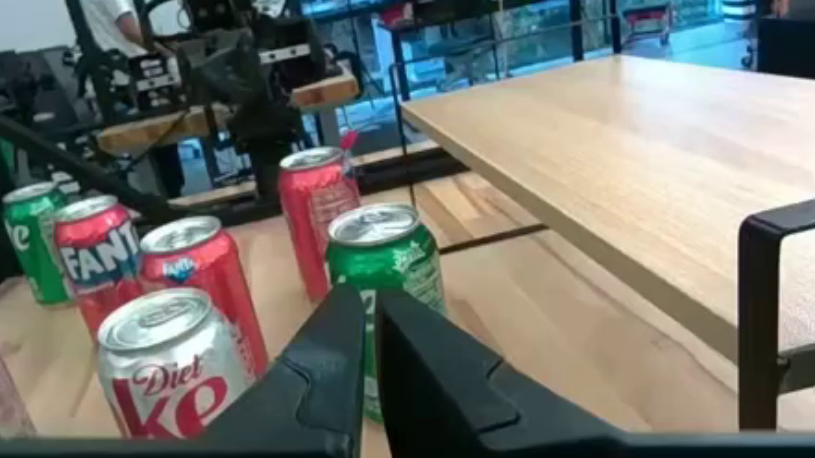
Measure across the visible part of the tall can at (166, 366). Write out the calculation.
True span ≈ 6.2 cm
Edge pixels: (106, 393), (233, 337)
Span in the image = √((233 − 106)² + (393 − 337)²) = 139 px
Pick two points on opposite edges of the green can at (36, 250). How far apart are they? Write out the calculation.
True span ≈ 12.5 cm
Edge pixels: (33, 184), (40, 302)
Span in the image = √((40 − 33)² + (302 − 184)²) = 118 px
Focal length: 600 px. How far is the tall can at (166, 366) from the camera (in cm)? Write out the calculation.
Depth = focal length × true span ÷ span in the image = 600 × 6.2 ÷ 139 = 26.8 cm
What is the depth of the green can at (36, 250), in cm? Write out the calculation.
Depth = focal length × true span ÷ span in the image = 600 × 12.5 ÷ 118 = 63.6 cm
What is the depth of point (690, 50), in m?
3.901
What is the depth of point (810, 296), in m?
0.152
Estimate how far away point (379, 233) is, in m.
0.316
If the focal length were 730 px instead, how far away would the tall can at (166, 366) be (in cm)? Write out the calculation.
Depth = focal length × true span ÷ span in the image = 730 × 6.2 ÷ 139 = 32.6 cm
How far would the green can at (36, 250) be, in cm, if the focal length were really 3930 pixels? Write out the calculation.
Depth = focal length × true span ÷ span in the image = 3930 × 12.5 ÷ 118 = 416.3 cm
